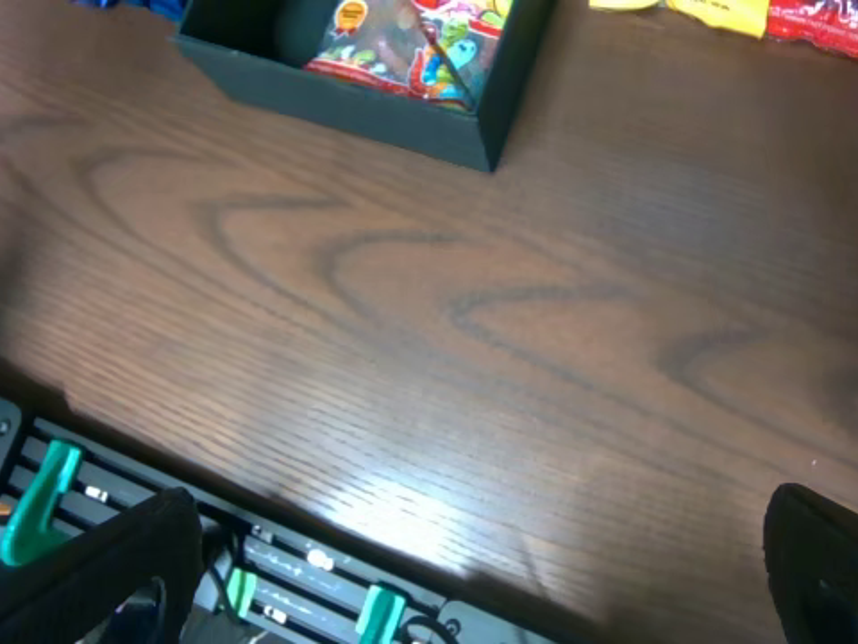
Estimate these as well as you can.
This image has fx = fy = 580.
- Report the distance the box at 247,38 lies ahead of the fingertips along the gripper's heading.
- ~37.3 centimetres
- gripper has to go right for the box? Answer yes or no.
- No
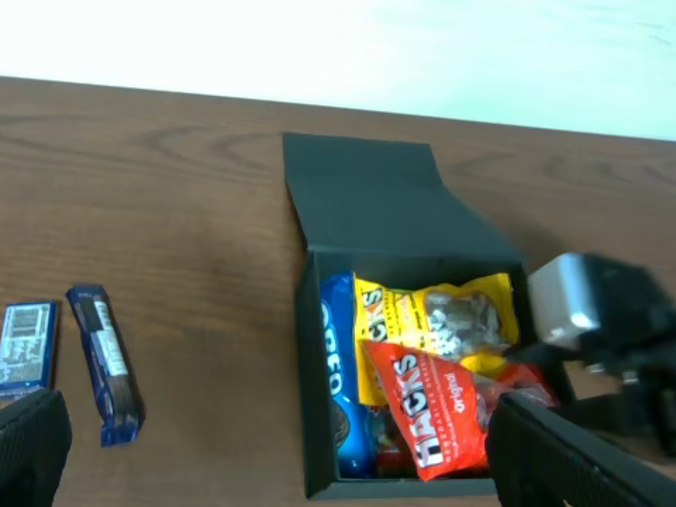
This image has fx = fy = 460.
- Report the distance the box at 389,227 lies ahead of the fingertips along the gripper's heading.
- ~33.7 centimetres
- gripper has to go right for the box at 389,227? Answer yes or no.
- Yes
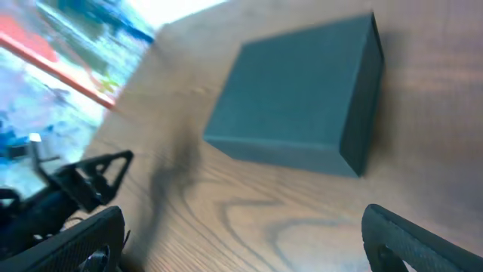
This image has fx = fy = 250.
- Report the distance the box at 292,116 lies ahead of the fingertips along the gripper's heading.
- ~18.5 centimetres
- gripper has to go right for the box? Answer yes or no.
- Yes
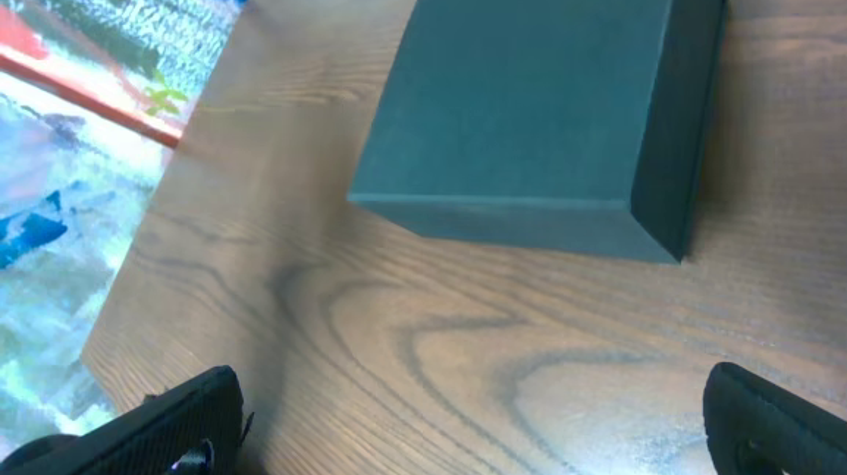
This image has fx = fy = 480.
- Report the distance the box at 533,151 lies ahead of the fingertips along the gripper's heading.
- ~16.1 centimetres
- gripper has to go right for the box? Answer yes or no.
- Yes
